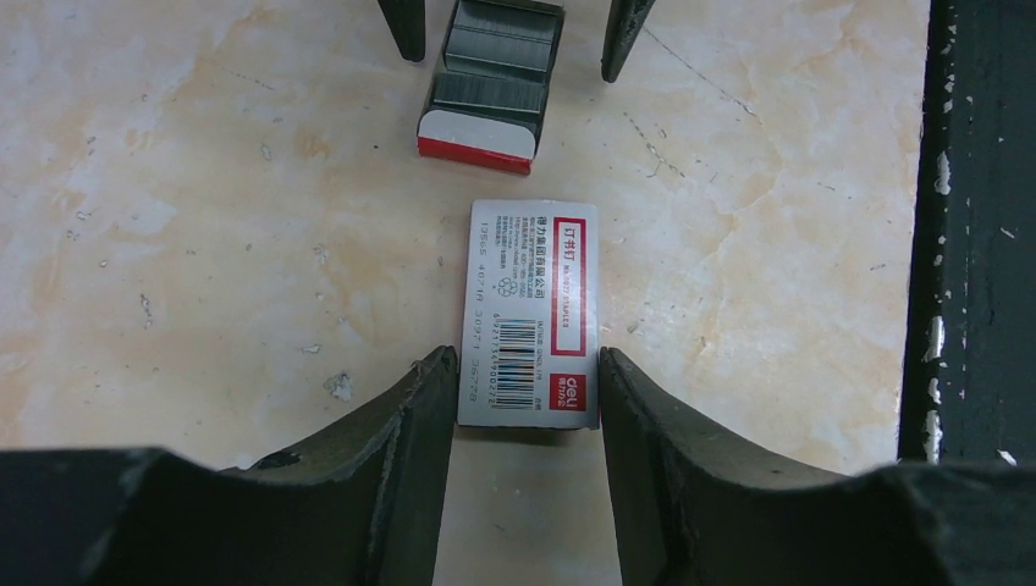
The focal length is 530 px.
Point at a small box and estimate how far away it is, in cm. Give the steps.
Position in the image: (530, 302)
Opposite edges: (528, 200), (528, 426)
Size in the image = 426 - 200 = 226 px
True size ≈ 6.7 cm
Distance from the camera = focal length * true size / size in the image = 530 * 6.7 / 226 = 15.7 cm
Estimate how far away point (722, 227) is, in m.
0.18
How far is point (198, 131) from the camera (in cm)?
17.8
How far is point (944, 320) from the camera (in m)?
0.17
